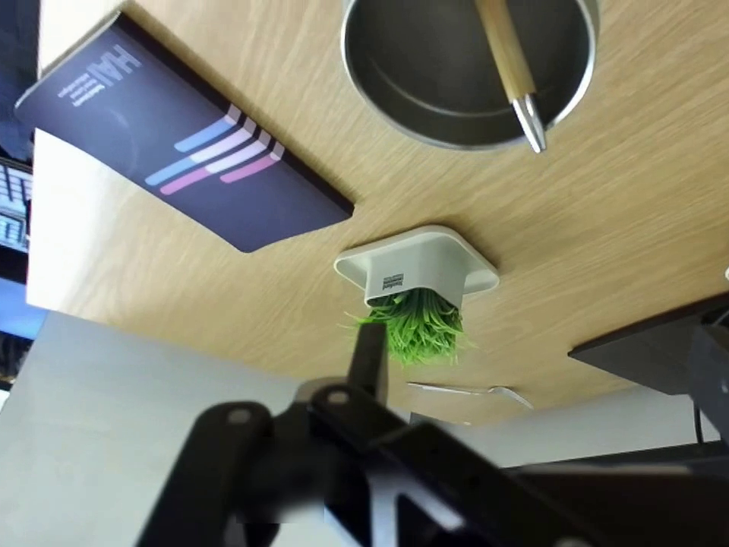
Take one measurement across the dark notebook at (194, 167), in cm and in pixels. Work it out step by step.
Actual size ≈ 20.9 cm
Opposite edges: (64, 59), (281, 239)
Size in pixels = √((281 − 64)² + (239 − 59)²) = 282 px
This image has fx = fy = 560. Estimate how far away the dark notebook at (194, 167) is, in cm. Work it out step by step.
Depth = focal length × actual size / size in pixels = 560 × 20.9 / 282 = 41.5 cm
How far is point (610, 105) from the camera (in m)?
0.36
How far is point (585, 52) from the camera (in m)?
0.19
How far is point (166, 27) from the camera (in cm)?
33.6
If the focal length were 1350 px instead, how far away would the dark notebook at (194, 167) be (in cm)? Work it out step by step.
Depth = focal length × actual size / size in pixels = 1350 × 20.9 / 282 = 100.1 cm
